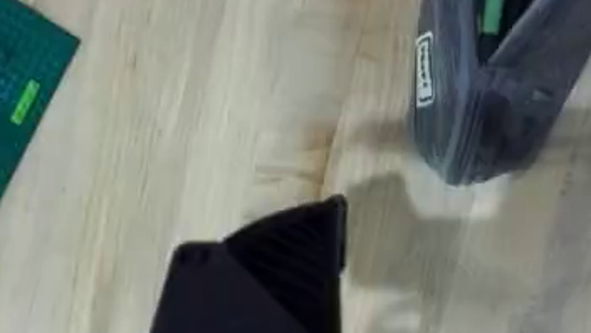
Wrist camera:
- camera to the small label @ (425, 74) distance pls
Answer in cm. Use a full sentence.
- In camera coordinates, the small label @ (425, 74) has a depth of 32.4 cm.
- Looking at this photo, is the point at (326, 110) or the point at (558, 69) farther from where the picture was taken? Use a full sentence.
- As for the point at (326, 110) and the point at (558, 69), the farther away is the point at (326, 110).
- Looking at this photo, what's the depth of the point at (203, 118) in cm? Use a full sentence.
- Looking through the camera, the point at (203, 118) is about 40.6 cm away.
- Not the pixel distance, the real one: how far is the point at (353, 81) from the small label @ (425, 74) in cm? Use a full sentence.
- The point at (353, 81) and the small label @ (425, 74) sit about 6.2 cm from each other.
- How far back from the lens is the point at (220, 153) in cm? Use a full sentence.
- The point at (220, 153) lies at roughly 40.2 cm from the camera.
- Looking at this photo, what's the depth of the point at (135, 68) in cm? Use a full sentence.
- As far as I can tell, the point at (135, 68) is 42.2 cm from the camera.
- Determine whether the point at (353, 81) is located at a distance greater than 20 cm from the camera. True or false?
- true
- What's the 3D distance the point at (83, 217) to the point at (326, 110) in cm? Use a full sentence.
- Measured point to point, the point at (83, 217) and the point at (326, 110) are 18.6 cm apart.
